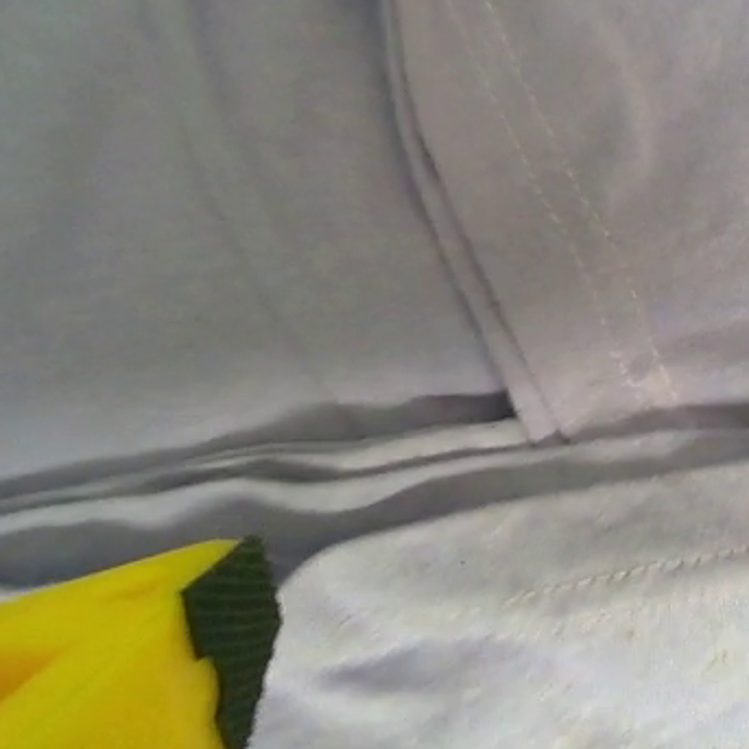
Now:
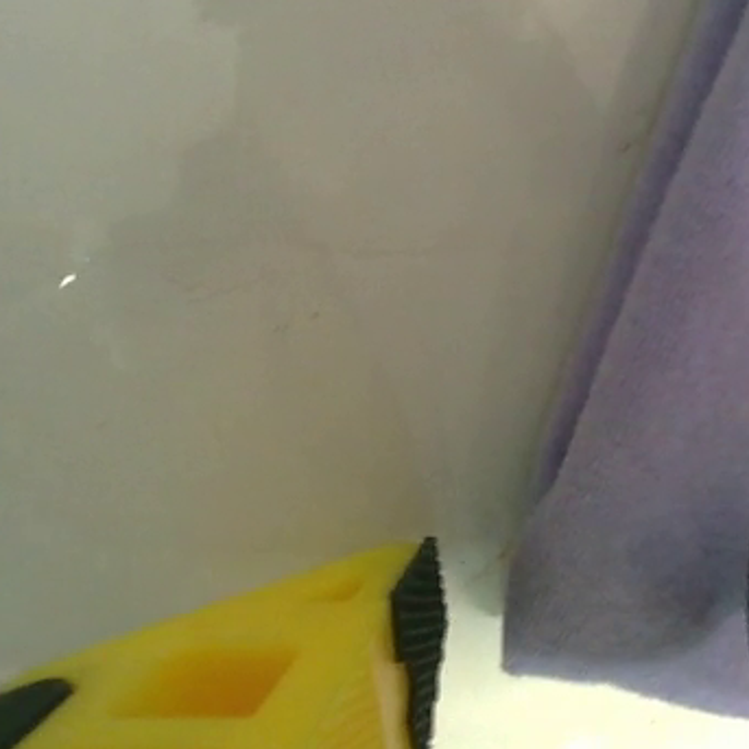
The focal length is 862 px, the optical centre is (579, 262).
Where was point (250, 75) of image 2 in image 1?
out of view
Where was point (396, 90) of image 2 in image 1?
out of view
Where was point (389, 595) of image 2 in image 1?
on the gripper
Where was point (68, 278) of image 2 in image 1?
out of view
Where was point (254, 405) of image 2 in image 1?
out of view
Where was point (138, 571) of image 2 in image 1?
out of view
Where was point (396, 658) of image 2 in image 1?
on the gripper
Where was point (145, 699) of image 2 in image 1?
on the gripper
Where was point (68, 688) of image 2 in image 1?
on the gripper
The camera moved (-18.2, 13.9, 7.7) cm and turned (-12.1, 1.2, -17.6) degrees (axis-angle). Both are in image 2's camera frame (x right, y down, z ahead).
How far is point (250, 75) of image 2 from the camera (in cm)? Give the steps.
In image 1: out of view, so can't triangulate
Depth: about 7.8 cm
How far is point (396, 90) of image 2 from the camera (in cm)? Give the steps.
In image 1: out of view, so can't triangulate
Depth: about 8.2 cm
